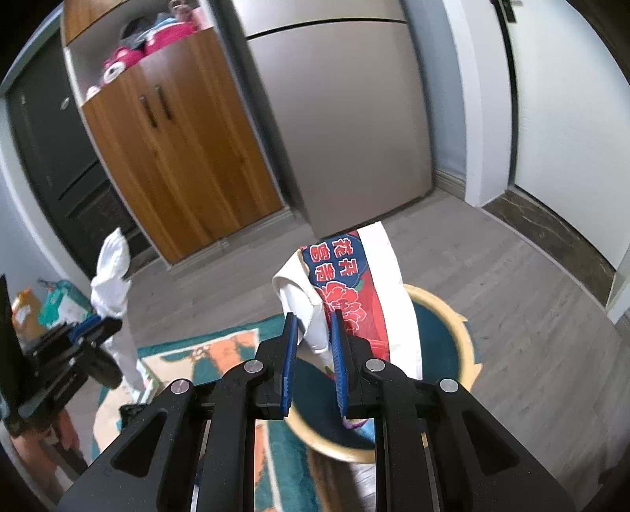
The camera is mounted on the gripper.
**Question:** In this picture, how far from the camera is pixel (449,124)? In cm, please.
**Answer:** 72.7

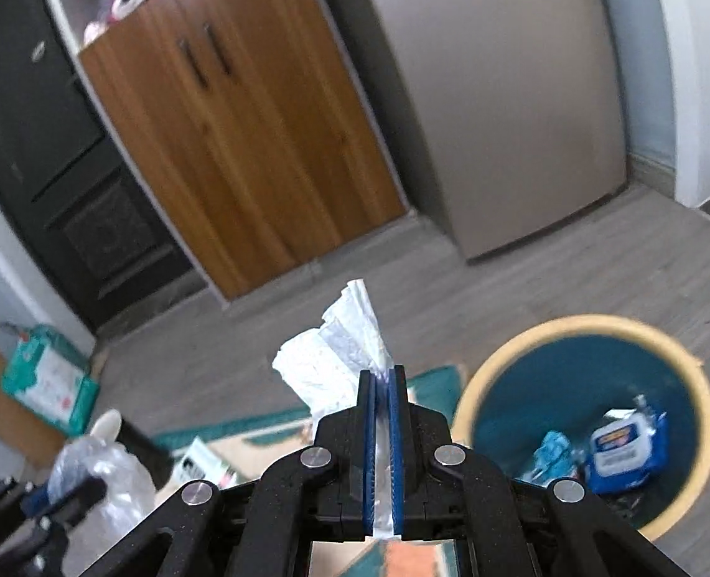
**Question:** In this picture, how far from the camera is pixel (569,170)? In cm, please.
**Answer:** 79.1

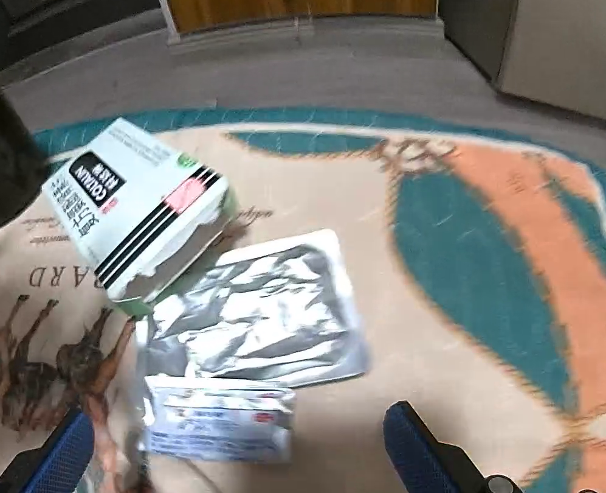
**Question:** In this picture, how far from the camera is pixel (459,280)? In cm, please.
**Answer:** 16.1

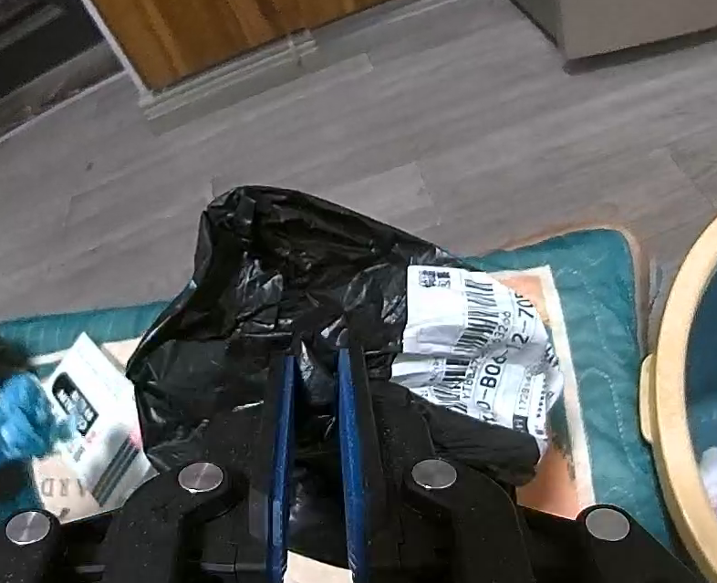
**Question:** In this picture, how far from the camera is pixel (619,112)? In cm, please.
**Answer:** 66.6

